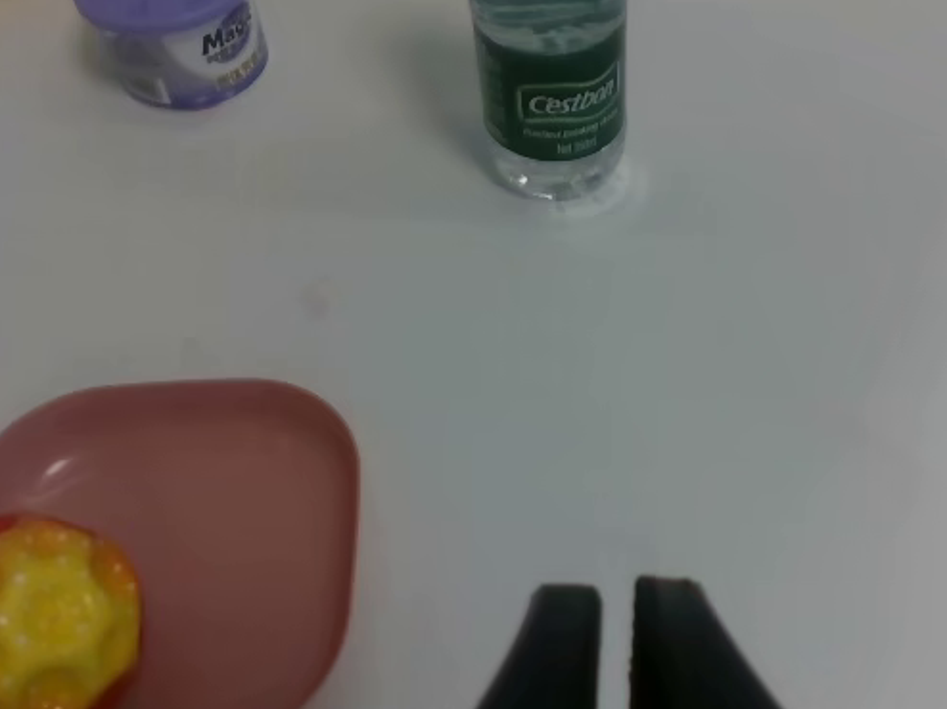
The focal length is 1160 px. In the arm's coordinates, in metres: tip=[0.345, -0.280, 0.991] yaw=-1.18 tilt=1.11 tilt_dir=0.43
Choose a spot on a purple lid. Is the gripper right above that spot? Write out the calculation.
Purple lid: pixel (165, 2)
Spot straight below the gripper: below the image
Error right in the image ≈ -0.173 m
Error up in the image ≈ 0.358 m
Image right, in the arm's axes = (cos(yaw), sin(yaw)) = (cos(-1.18), sin(-1.18)) = (0.381, -0.925)
Image up, in the arm's axes = (-sin(yaw), cos(yaw)) = (0.925, 0.381)
Move = error right × image right + error up × image up = -0.173 × (0.381, -0.925) + 0.358 × (0.925, 0.381) = (0.265, 0.296) m
Target = tip + move = (0.345, -0.280) + (0.265, 0.296) = (0.610, 0.016) m
Distance to move = √(0.265² + 0.296²) = 0.397 m
Lined up (within 0.02 m)? 0.397 ≥ 0.02, so no
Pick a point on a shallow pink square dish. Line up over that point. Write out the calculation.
Shallow pink square dish: pixel (267, 483)
Spot straight below the gripper: below the image
Error right in the image ≈ -0.119 m
Error up in the image ≈ 0.176 m
Image right, in the arm's axes = (cos(yaw), sin(yaw)) = (cos(-1.18), sin(-1.18)) = (0.381, -0.925)
Image up, in the arm's axes = (-sin(yaw), cos(yaw)) = (0.925, 0.381)
Move = error right × image right + error up × image up = -0.119 × (0.381, -0.925) + 0.176 × (0.925, 0.381) = (0.117, 0.177) m
Target = tip + move = (0.345, -0.280) + (0.117, 0.177) = (0.462, -0.103) m
Distance to move = √(0.117² + 0.177²) = 0.212 m
Lined up to begin with (within 0.02 m)? 0.212 ≥ 0.02, so no
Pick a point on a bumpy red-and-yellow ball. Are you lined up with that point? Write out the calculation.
Bumpy red-and-yellow ball: pixel (48, 625)
Spot straight below the gripper: below the image
Error right in the image ≈ -0.153 m
Error up in the image ≈ 0.099 m
Image right, in the arm's axes = (cos(yaw), sin(yaw)) = (cos(-1.18), sin(-1.18)) = (0.381, -0.925)
Image up, in the arm's axes = (-sin(yaw), cos(yaw)) = (0.925, 0.381)
Move = error right × image right + error up × image up = -0.153 × (0.381, -0.925) + 0.099 × (0.925, 0.381) = (0.033, 0.179) m
Target = tip + move = (0.345, -0.280) + (0.033, 0.179) = (0.378, -0.101) m
Distance to move = √(0.033² + 0.179²) = 0.182 m
Lined up (within 0.02 m)? 0.182 ≥ 0.02, so no
